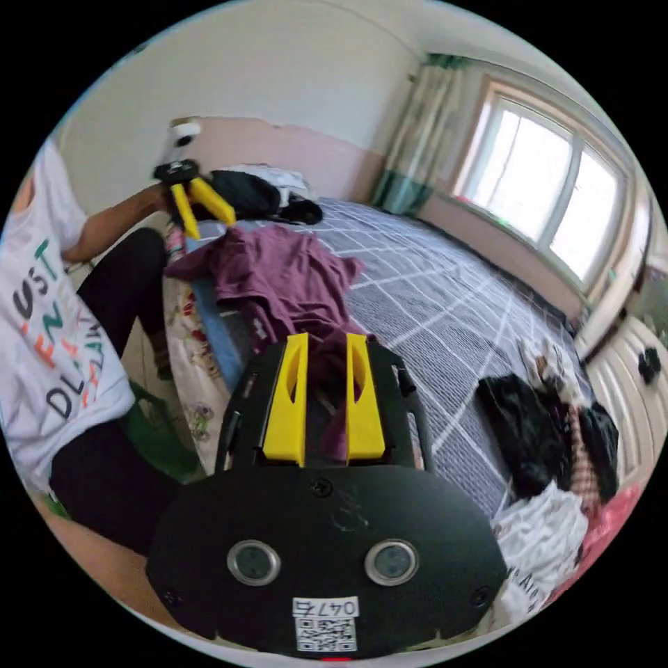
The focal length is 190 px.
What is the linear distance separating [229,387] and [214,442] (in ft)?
0.255

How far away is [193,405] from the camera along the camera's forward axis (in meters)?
0.223

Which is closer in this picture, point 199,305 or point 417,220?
point 199,305

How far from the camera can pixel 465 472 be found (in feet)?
0.741

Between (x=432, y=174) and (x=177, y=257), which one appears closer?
(x=177, y=257)

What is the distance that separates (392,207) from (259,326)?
1899 millimetres

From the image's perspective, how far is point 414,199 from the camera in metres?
1.563

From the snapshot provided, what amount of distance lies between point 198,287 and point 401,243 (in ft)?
3.035

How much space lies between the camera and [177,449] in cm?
47.8

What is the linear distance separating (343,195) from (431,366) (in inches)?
73.97

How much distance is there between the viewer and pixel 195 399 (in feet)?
0.748

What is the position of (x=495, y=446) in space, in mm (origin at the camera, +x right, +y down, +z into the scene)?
(308, 204, 262)

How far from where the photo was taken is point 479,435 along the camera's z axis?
10.88 inches

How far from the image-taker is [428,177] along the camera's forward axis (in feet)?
4.577

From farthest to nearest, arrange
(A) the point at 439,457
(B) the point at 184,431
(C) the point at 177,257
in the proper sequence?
(B) the point at 184,431 > (C) the point at 177,257 > (A) the point at 439,457

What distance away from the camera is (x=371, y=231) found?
3.024 ft

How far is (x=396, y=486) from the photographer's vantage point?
4.4cm

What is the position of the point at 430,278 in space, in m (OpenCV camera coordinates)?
(0.384, -0.236, 0.699)

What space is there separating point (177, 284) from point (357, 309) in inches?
16.72

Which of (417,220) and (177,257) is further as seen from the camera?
(417,220)

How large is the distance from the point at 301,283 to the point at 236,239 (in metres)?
0.176

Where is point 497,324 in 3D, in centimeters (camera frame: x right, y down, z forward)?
(62.4, -5.3, 59.1)

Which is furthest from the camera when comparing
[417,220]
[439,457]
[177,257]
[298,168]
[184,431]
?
[417,220]
